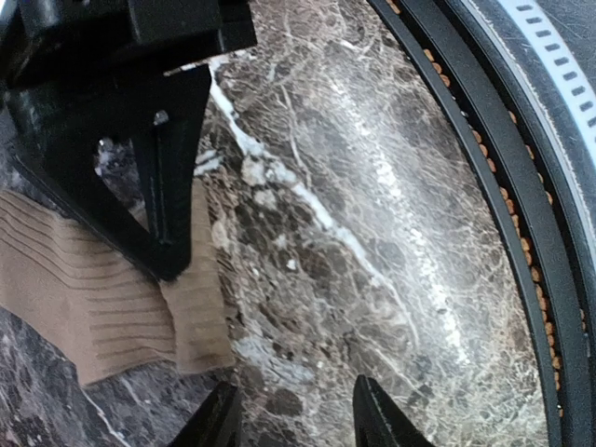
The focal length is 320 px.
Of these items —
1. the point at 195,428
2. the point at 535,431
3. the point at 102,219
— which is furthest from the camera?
the point at 535,431

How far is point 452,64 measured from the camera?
0.141 m

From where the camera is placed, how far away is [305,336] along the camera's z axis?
137 millimetres

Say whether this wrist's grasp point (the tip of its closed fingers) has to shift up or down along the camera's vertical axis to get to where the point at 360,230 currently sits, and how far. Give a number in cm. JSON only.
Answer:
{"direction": "up", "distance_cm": 5.2}

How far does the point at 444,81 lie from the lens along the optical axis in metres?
0.143

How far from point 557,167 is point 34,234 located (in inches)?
12.00

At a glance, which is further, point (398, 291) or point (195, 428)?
point (398, 291)

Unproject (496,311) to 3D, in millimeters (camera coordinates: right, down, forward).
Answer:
(102, 43, 131)

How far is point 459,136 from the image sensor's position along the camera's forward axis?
0.456ft

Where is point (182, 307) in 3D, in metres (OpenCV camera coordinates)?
(-0.049, 0.037, 0.136)

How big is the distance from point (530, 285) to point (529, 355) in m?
0.039

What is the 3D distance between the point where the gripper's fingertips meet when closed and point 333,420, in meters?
0.060

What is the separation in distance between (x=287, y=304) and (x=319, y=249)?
2.8cm

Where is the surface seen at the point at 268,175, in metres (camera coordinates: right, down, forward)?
(-0.010, -0.022, 0.144)

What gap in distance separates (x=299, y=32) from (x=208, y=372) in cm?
17.8

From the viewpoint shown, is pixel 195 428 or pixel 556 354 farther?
pixel 556 354

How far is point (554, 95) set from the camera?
0.434 ft

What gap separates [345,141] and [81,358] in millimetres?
178

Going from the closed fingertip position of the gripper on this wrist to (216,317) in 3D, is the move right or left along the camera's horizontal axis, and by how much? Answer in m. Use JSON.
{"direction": "left", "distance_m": 0.036}

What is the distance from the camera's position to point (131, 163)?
0.489ft

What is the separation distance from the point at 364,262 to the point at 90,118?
11.8 centimetres

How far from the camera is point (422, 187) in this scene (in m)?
0.139

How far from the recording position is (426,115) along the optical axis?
0.462ft

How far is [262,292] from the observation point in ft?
0.459

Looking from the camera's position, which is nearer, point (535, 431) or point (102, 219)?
point (102, 219)

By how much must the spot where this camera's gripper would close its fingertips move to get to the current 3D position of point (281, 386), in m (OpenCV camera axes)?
(-0.006, 0.021, 0.043)

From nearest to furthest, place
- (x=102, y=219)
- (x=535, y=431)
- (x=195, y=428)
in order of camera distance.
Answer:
(x=195, y=428)
(x=102, y=219)
(x=535, y=431)
